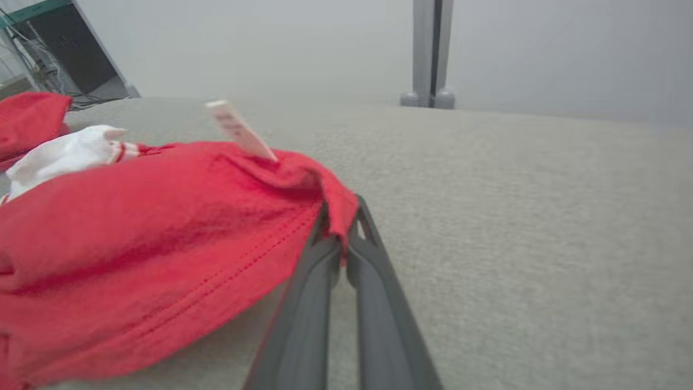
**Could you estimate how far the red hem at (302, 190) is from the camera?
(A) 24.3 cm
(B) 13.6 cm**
B

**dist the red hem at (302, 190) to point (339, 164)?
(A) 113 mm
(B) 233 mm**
A

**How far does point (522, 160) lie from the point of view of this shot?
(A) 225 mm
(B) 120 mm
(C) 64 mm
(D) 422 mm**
A

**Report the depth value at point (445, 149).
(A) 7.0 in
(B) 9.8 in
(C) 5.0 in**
B

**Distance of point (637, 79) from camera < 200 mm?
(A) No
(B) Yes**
A

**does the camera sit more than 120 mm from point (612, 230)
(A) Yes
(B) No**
A

